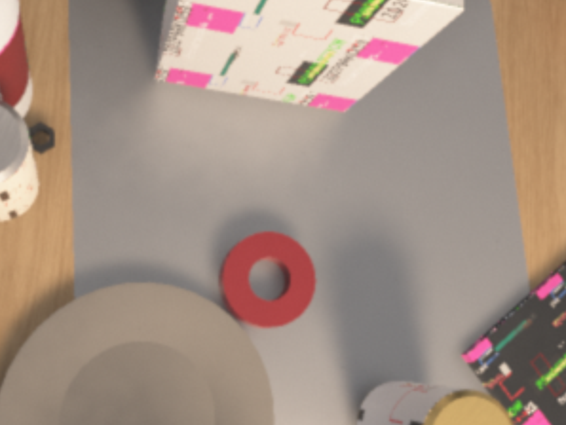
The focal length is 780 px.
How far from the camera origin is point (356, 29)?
0.476 meters

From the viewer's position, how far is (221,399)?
0.567 m

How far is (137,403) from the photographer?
554 millimetres

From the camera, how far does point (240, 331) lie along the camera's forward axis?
569 mm

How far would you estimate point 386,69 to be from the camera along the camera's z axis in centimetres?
53.6

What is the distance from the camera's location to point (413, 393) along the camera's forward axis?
0.533 meters
